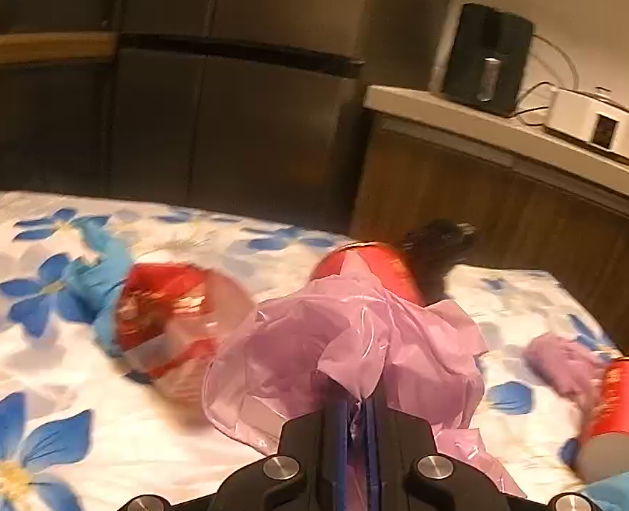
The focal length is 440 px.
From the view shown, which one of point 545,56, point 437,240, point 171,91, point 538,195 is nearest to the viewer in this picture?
point 437,240

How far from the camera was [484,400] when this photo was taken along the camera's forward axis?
0.283 meters

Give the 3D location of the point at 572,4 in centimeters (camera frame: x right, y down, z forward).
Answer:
(79.2, -81.7, 106.3)

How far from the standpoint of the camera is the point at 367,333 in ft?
0.385

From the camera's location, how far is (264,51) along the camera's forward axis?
0.863 m

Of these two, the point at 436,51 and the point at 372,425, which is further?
the point at 436,51

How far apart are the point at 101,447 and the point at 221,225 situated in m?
0.310

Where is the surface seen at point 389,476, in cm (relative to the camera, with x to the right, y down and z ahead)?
(1.3, 4.1, 7.5)

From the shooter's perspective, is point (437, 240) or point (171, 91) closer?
point (437, 240)

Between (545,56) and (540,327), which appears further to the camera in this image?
(545,56)

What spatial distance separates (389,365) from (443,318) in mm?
36

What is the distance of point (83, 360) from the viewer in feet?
0.814

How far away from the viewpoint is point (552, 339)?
12.66 inches

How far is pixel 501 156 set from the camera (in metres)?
0.843

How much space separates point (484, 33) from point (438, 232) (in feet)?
3.205

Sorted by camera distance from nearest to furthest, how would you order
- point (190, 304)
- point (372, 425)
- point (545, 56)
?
point (372, 425) < point (190, 304) < point (545, 56)

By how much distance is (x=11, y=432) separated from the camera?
18.1 centimetres

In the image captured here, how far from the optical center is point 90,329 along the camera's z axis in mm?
275

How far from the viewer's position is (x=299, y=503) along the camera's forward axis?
0.236 ft

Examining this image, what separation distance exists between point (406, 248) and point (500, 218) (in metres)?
0.615

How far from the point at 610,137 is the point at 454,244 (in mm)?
899

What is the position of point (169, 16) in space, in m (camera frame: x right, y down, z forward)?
(-0.373, -0.592, 0.944)

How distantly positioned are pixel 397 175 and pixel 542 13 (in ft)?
2.673
